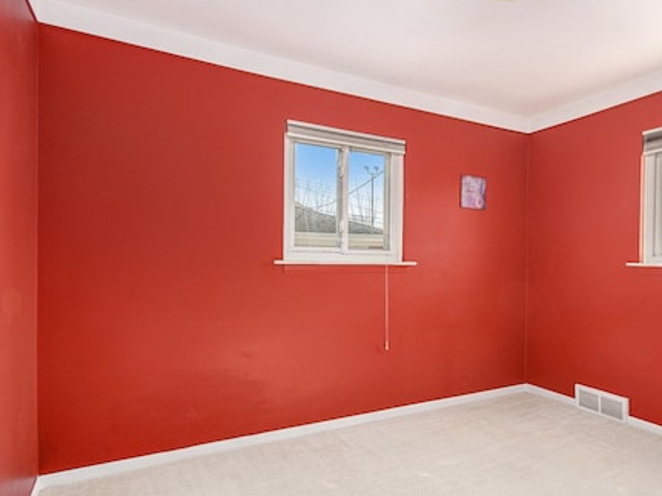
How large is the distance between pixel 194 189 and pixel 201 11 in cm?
94

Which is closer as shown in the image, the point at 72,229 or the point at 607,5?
the point at 607,5

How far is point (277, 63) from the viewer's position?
9.93ft

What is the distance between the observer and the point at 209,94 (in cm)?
287

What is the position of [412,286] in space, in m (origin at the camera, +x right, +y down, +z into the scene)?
(0.64, 0.30, 3.48)

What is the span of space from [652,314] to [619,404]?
719mm

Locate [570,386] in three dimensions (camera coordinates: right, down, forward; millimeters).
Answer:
(1965, 1134, 3467)

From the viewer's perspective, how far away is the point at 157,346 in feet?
8.93

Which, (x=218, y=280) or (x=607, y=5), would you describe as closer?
(x=607, y=5)

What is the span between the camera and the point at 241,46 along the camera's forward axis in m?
2.91

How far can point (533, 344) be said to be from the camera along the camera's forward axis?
12.6 feet

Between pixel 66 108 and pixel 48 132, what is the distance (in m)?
0.16

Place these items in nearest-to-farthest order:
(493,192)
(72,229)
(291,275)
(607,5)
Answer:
(607,5) → (72,229) → (291,275) → (493,192)

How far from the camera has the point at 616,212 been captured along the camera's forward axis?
10.4 ft

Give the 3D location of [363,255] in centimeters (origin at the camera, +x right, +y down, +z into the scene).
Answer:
(25, 6, 336)

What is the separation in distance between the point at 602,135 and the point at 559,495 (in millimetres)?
2590

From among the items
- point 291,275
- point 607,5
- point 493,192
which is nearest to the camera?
point 607,5

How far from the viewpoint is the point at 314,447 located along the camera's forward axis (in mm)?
2853

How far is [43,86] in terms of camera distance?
2.56 m

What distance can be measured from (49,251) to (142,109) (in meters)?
0.89

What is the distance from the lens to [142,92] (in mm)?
2726

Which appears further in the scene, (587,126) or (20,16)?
(587,126)

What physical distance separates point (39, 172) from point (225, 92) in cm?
106
